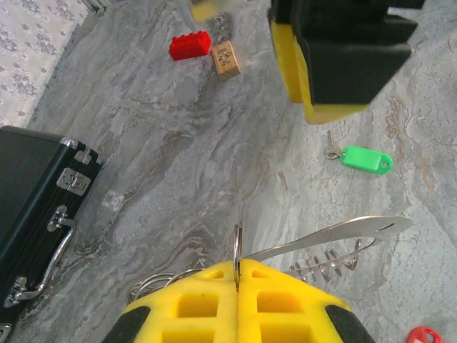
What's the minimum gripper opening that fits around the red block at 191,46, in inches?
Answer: 1.4 inches
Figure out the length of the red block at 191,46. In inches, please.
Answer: 2.7 inches
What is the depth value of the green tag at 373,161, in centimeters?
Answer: 27.2 centimeters
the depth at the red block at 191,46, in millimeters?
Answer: 437 millimeters
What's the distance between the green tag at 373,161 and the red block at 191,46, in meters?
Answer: 0.321 meters
